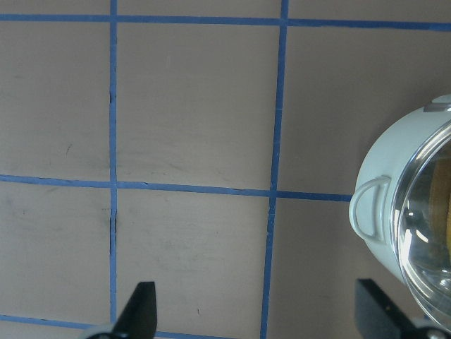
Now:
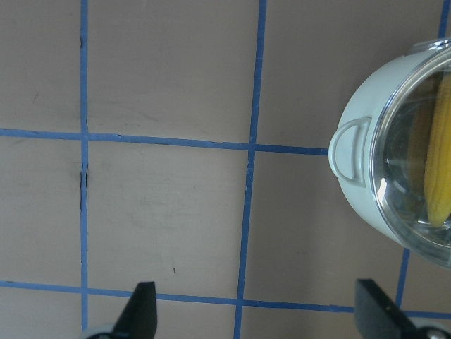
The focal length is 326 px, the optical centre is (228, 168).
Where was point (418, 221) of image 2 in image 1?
[441, 270]
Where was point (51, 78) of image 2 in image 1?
[82, 131]
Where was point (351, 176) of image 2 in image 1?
[371, 234]
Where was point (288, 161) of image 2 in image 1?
[309, 207]
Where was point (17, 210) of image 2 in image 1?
[51, 252]
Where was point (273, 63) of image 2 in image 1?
[293, 113]
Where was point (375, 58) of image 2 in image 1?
[394, 107]
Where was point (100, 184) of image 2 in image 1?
[128, 229]
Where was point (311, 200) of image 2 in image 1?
[332, 245]
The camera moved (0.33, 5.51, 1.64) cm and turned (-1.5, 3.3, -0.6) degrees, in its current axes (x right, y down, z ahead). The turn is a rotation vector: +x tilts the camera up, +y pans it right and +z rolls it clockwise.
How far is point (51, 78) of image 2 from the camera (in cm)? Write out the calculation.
Match in image 1: (82, 131)
Lens distortion: small
Corrected for the turn = (82, 131) rotated by (1.5, -3.3, 0.6) degrees = (59, 119)
Disparity in y = 119 - 78 = 41 px
Pixels from centre = 119 - 168 = -49 px
Depth = (focal length * move down - pixels from centre * move ahead) / disparity = (326 * 5.51 - (-49) * 1.64) / 41 = (1796.26 - (-80.36)) / 41 = 1876.62 / 41 = 45.8 cm
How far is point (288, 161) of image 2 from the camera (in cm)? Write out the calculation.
Match in image 1: (309, 207)
Lens distortion: small
Corrected for the turn = (309, 207) rotated by (1.5, -3.3, 0.6) degrees = (289, 199)
Disparity in y = 199 - 161 = 38 px
Pixels from centre = 199 - 168 = 31 px
Depth = (focal length * move down - pixels from centre * move ahead) / disparity = (326 * 5.51 - 31 * 1.64) / 38 = (1796.26 - 50.84) / 38 = 1745.42 / 38 = 45.9 cm
